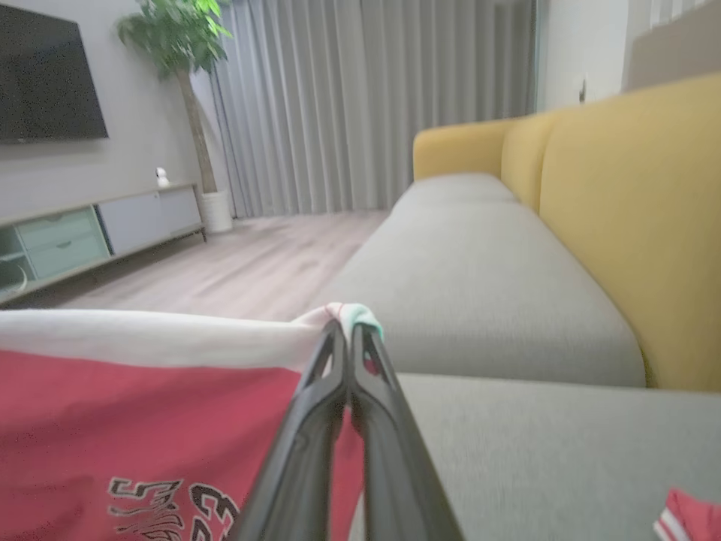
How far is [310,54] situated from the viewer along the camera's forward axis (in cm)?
352.9

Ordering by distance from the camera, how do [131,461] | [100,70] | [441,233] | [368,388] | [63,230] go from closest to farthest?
[368,388] < [131,461] < [441,233] < [63,230] < [100,70]

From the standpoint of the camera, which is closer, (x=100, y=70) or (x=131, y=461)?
(x=131, y=461)

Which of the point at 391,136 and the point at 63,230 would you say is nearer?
the point at 63,230

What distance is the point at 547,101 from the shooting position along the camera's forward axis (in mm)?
2721

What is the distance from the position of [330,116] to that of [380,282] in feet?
10.850

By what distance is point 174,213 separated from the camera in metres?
2.782

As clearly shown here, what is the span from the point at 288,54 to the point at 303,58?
161 mm

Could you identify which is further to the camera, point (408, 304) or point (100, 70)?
point (100, 70)

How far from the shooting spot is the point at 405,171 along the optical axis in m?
3.673

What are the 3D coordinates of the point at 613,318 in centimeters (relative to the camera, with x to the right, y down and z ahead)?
(38.6, 7.3, 57.1)

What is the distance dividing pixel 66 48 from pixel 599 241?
120.72 inches

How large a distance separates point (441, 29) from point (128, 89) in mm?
2573

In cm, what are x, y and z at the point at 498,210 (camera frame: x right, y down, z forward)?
(46.7, -20.3, 129.5)

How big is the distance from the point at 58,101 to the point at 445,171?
2541mm

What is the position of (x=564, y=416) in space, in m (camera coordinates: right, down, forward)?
(0.183, 0.131, 0.327)

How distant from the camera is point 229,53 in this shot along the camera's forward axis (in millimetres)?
3687

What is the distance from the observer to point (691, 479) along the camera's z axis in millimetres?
250

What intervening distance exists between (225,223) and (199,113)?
39.11 inches

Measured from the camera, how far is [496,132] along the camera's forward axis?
2.551 metres

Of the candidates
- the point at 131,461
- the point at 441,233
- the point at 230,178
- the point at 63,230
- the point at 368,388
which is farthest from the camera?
the point at 230,178

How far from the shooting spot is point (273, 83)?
3678mm

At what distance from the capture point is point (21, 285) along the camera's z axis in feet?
5.737
